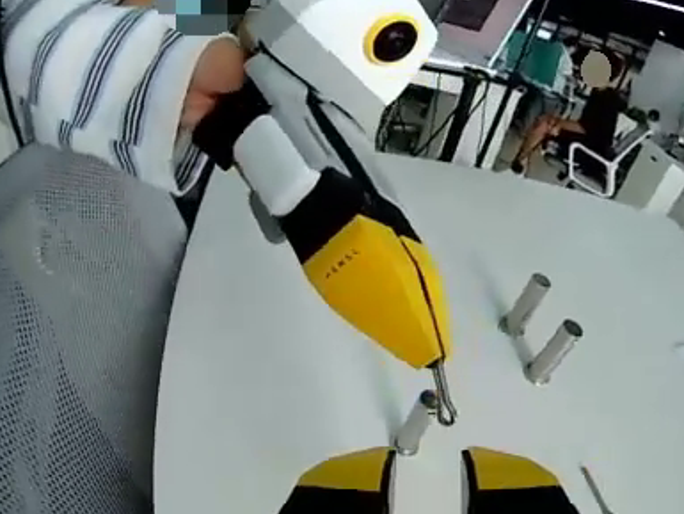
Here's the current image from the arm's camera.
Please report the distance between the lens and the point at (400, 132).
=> The z-distance from the camera to the point at (400, 132) is 2637 mm.
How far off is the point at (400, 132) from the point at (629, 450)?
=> The point at (629, 450) and the point at (400, 132) are 2651 mm apart.
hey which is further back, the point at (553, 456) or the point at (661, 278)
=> As for the point at (553, 456) and the point at (661, 278), the farther away is the point at (661, 278).
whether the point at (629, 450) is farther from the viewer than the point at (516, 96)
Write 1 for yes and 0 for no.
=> 0
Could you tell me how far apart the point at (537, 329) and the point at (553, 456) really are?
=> The vector from the point at (537, 329) to the point at (553, 456) has a length of 142 mm.
